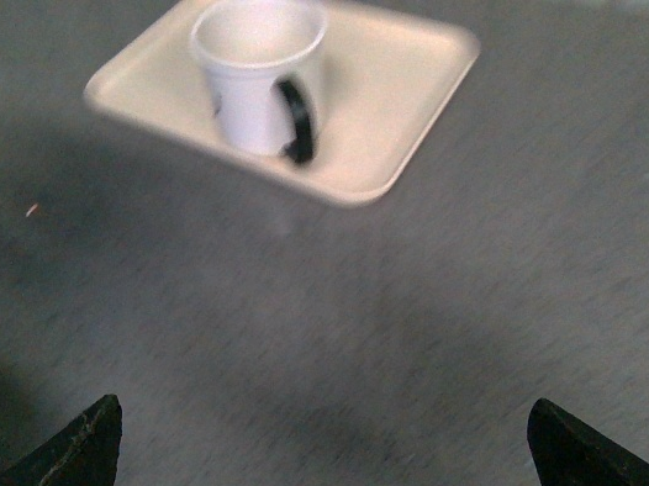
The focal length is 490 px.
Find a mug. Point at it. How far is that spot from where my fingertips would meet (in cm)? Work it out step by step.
Where the fingertips would meet: pixel (324, 412), depth ≈ 10.0 cm
Mug: pixel (258, 48), depth ≈ 37.0 cm
Forward = object depth − fingertip depth = 37.0 − 10.0 = 27.0 cm
Right of the fingertips ≈ -2.8 cm
Down from the fingertips ≈ -21.4 cm
Total distance = √(forward² + right² + down²) = √(27.0² + (-2.8)² + (-21.4)²) = 34.6 cm
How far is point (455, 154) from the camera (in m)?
0.37
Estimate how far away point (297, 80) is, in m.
0.32
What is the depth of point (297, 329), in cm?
31.1
